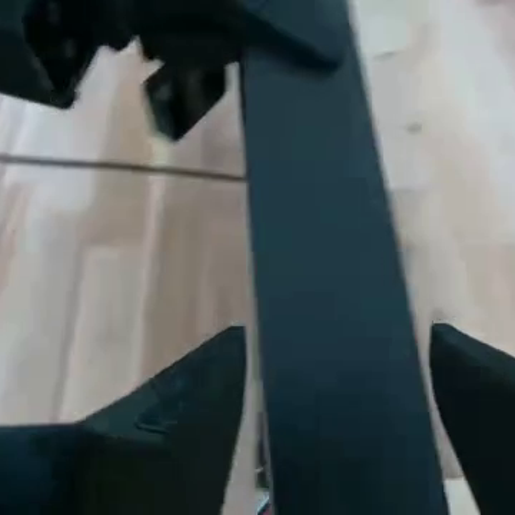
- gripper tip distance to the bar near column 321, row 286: 3 centimetres
